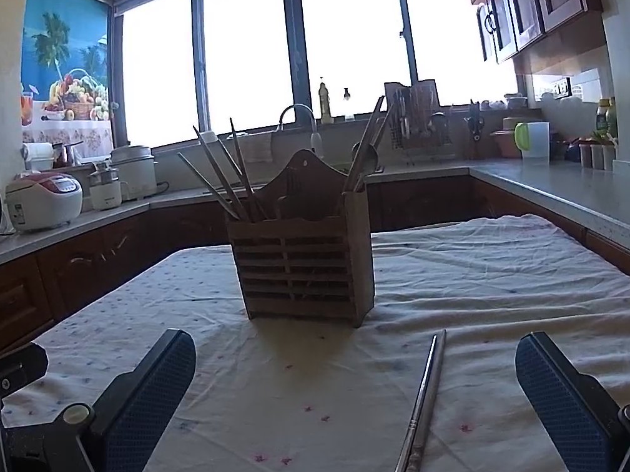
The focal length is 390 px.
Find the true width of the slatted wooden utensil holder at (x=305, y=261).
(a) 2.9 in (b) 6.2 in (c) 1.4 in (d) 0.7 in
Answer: (b)
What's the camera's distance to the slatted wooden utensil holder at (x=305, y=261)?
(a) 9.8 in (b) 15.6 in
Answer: (b)
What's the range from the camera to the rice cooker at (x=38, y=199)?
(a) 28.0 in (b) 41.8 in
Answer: (b)
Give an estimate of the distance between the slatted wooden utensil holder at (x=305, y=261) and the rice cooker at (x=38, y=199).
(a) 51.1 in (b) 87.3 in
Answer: (a)
